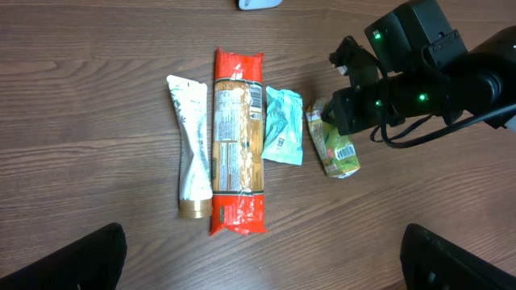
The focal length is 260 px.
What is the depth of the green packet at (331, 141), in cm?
46.3
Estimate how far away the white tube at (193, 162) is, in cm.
39.5
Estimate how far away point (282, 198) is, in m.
0.46
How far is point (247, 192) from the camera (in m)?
0.41
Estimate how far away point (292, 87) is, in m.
0.49
